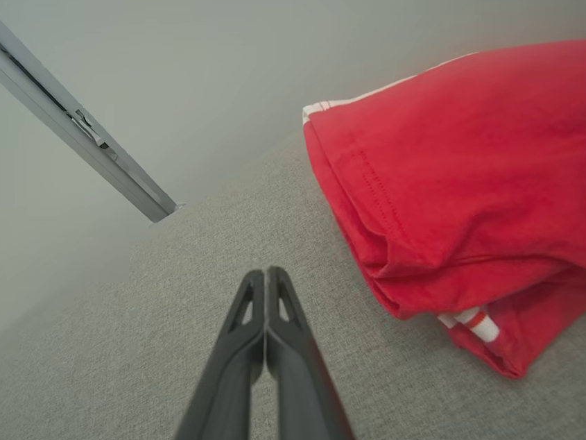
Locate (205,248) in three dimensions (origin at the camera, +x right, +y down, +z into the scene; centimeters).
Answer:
(-8.7, 2.7, 33.1)

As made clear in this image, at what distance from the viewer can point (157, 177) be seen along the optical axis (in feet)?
2.353

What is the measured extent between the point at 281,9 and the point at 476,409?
24.80 inches

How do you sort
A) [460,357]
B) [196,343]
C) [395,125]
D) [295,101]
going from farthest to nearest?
[295,101], [196,343], [395,125], [460,357]

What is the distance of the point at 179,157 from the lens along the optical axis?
27.64 inches

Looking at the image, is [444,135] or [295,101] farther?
[295,101]

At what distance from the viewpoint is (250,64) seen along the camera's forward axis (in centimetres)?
63.3

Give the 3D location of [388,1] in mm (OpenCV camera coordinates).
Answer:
(162, -374, 625)

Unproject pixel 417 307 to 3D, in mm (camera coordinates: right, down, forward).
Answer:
(51, 36, 143)

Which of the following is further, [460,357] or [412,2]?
[412,2]

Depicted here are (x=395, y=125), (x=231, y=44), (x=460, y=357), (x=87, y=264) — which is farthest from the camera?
(x=87, y=264)

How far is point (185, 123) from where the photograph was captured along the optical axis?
26.23 inches

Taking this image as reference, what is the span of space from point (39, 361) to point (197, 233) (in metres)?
0.223

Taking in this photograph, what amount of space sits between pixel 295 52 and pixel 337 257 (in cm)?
51.3

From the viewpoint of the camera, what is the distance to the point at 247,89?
0.656 m

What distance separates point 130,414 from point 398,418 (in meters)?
0.184

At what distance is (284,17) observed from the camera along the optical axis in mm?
602

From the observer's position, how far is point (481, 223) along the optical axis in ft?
0.478

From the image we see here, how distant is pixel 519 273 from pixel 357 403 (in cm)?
9.6

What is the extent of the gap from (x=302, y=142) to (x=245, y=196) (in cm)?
9.4

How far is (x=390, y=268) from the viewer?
0.139m

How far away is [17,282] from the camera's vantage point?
76.5cm

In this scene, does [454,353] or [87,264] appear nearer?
[454,353]
